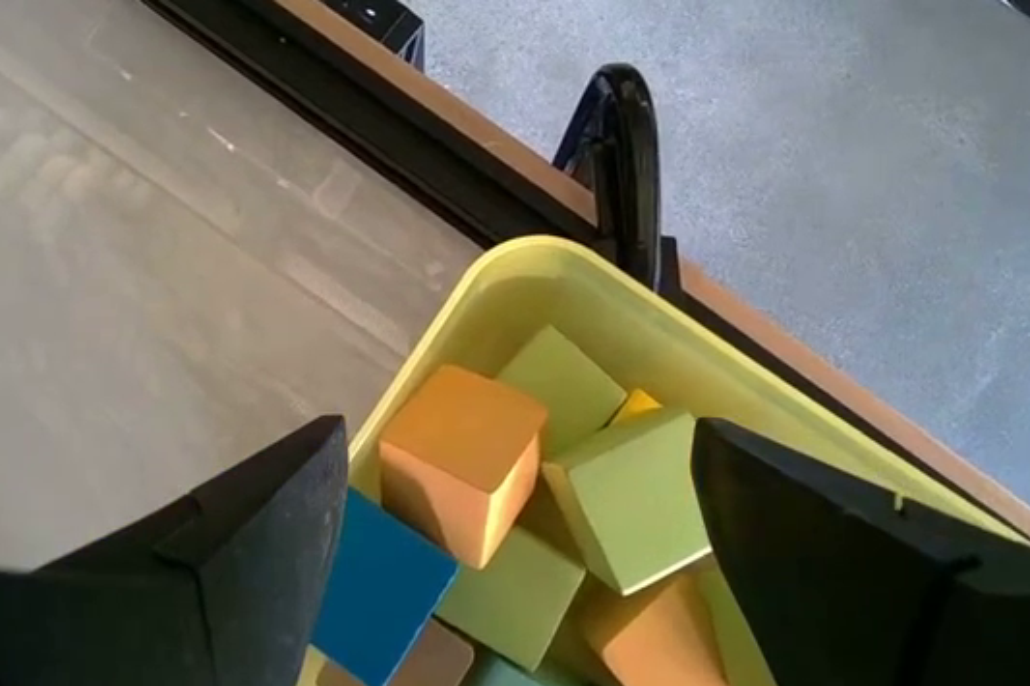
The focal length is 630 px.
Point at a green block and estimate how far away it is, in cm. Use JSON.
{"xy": [509, 598], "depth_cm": 15.2}
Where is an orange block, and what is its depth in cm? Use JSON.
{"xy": [646, 628], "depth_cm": 15.1}
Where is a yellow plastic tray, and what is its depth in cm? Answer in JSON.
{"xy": [540, 281], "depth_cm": 14.9}
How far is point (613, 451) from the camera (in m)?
0.131
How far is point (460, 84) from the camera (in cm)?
111.3
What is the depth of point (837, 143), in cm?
113.8
